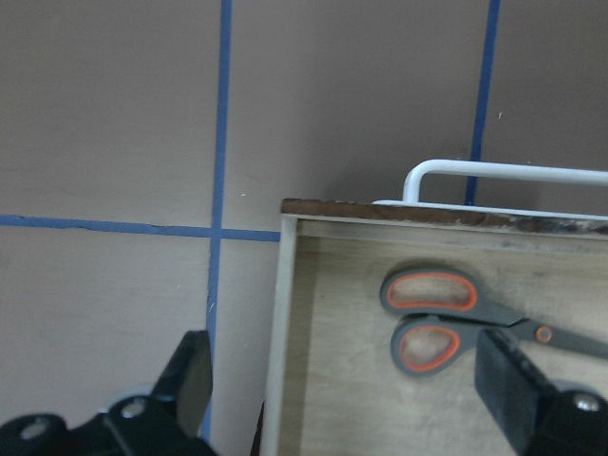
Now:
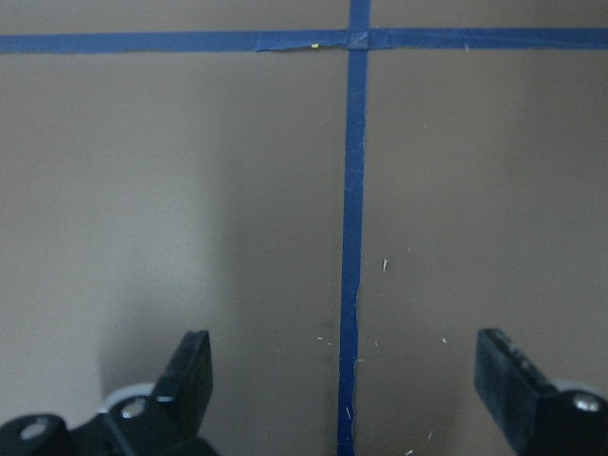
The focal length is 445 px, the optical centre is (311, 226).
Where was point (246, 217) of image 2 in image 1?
[422, 81]
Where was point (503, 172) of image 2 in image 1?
[568, 62]
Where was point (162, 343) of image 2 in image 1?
[363, 157]
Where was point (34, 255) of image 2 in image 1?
[291, 99]
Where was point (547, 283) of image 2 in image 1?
[589, 128]
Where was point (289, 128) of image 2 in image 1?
[452, 30]
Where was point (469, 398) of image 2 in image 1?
[541, 197]
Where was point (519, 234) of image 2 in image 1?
[575, 98]
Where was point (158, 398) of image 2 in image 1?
on the gripper
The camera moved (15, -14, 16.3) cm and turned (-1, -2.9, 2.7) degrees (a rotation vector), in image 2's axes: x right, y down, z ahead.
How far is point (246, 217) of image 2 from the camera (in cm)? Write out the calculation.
Match in image 1: (422, 81)
Lens distortion: small
Corrected for the turn = (422, 81) rotated by (1, 2.9, -2.7) degrees = (440, 65)
Shift in x = 440 - 246 = 194 px
Pixels from centre = 440 - 311 = 129 px
Depth = (focal length * move right - pixels from centre * move ahead) / shift = (445 * 15 - 129 * 16.3) / 194 = (6675 - 2102.7) / 194 = 4572.3 / 194 = 23.6 cm
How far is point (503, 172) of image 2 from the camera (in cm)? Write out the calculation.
Match in image 1: (568, 62)
Lens distortion: small
Corrected for the turn = (568, 62) rotated by (1, 2.9, -2.7) degrees = (592, 35)
Shift in y = 35 - 172 = -137 px
Pixels from centre = 35 - 226 = -191 px
Depth = (focal length * move down - pixels from centre * move ahead) / shift = (445 * (-14) - (-191) * 16.3) / (-137) = (-6230 - (-3113.3)) / (-137) = -3116.7 / (-137) = 22.7 cm
